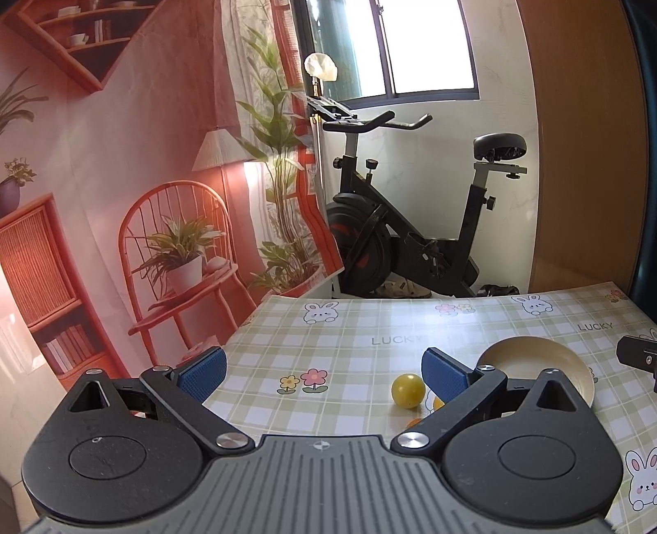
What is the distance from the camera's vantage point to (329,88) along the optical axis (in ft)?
5.131

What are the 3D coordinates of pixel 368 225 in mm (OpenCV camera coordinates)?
(204, -224, 1302)

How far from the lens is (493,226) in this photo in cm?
124.2

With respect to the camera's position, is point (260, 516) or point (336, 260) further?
point (336, 260)

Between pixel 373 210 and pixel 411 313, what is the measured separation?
2.589 ft

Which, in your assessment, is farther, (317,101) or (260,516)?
(317,101)

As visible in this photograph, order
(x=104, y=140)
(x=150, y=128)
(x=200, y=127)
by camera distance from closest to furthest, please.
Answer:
(x=104, y=140)
(x=150, y=128)
(x=200, y=127)

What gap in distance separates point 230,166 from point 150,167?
0.288 m

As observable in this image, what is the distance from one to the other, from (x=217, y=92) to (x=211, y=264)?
57.2 cm

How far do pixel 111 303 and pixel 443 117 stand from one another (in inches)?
56.77

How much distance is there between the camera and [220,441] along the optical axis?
0.060 m

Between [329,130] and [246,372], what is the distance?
0.906 m

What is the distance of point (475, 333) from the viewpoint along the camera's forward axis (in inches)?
19.26

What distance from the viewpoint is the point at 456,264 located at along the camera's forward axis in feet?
3.792

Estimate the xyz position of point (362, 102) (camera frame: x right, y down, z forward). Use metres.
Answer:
(0.224, -0.953, 1.470)

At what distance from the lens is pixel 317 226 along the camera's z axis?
1.348 metres

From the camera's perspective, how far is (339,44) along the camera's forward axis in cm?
141.3

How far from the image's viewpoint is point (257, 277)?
1.129 m

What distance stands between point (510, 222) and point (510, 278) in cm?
28.4

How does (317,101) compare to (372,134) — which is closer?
(317,101)

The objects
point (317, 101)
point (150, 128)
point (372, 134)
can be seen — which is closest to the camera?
point (150, 128)

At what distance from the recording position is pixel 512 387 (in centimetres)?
8.3

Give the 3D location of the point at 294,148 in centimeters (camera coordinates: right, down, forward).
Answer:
(-10.8, -51.5, 115.3)
